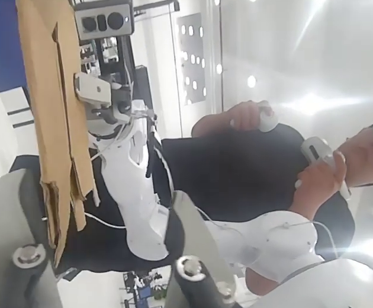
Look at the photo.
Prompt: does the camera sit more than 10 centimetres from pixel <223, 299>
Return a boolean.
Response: false

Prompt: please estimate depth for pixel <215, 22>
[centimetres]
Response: 714.4 centimetres

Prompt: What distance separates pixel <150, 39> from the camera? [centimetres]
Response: 652.4 centimetres

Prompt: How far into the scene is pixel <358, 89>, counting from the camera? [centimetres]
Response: 544.4 centimetres

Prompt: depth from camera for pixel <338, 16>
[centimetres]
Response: 546.8 centimetres

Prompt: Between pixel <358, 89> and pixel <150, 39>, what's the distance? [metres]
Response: 3.950 metres

